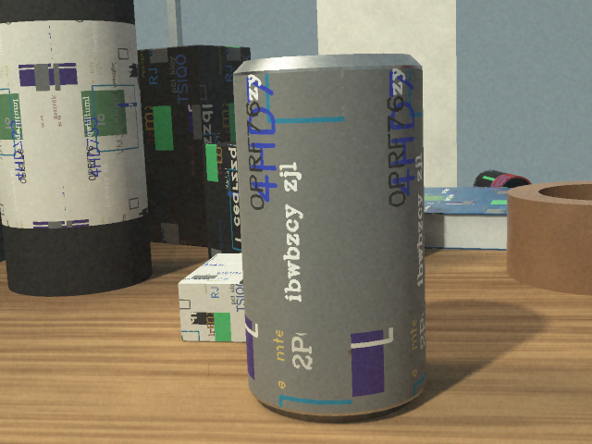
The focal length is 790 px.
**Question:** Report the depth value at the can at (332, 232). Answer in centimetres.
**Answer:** 25.2 cm

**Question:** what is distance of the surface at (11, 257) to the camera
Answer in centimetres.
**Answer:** 46.6 cm

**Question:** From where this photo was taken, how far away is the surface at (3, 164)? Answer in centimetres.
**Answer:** 45.6 cm

